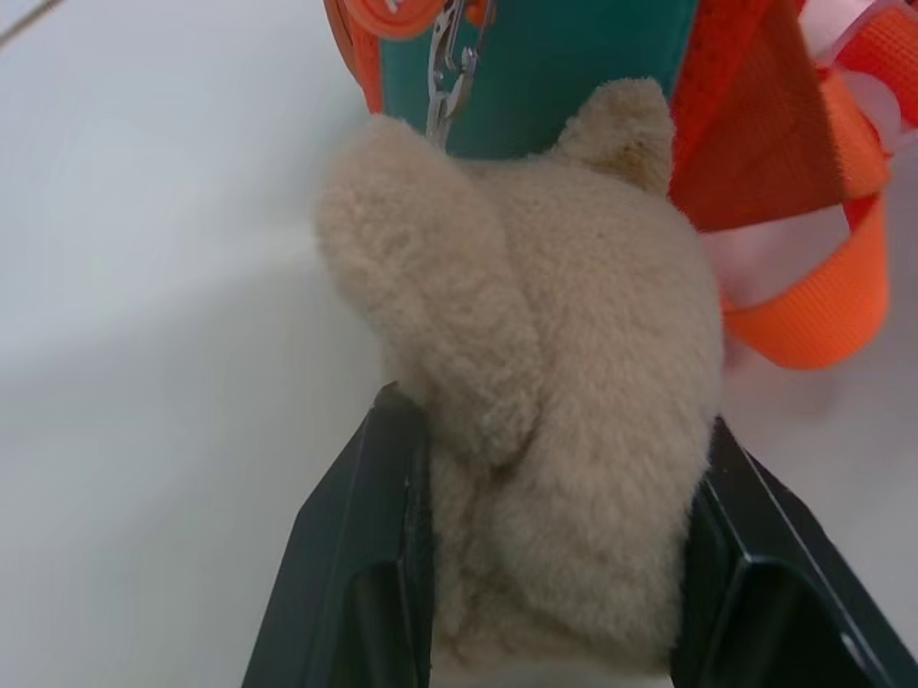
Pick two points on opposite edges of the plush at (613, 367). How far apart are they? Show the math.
Actual size ≈ 3.9 cm
Edge pixels: (429, 418), (721, 339)
Size in pixels = sqrt((721 - 429)^2 + (418 - 339)^2) = 302 px
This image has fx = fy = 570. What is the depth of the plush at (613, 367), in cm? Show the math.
Distance = focal length * actual size / size in pixels = 570 * 3.9 / 302 = 7.4 cm
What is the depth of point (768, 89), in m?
0.088
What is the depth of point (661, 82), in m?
0.089
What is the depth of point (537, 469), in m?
0.065
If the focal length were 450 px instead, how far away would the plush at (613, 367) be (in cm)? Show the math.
Distance = focal length * actual size / size in pixels = 450 * 3.9 / 302 = 5.8 cm
